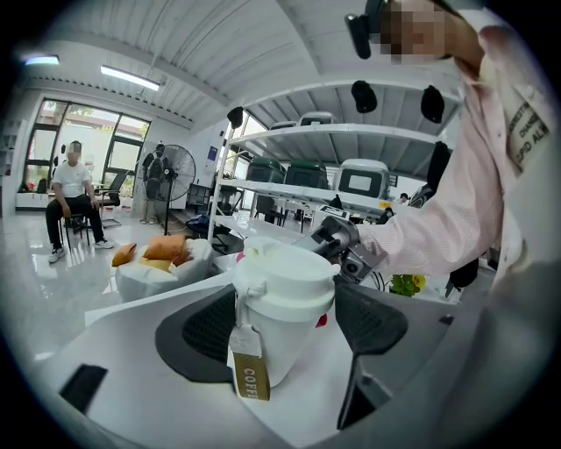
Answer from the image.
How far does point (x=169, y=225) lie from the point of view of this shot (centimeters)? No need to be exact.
about 212cm

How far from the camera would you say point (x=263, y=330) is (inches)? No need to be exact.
about 3in

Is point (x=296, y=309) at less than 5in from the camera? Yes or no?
yes

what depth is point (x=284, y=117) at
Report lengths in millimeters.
about 1217mm

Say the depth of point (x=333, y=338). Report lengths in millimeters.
about 216mm

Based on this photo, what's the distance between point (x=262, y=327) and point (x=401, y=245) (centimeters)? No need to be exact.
about 25cm

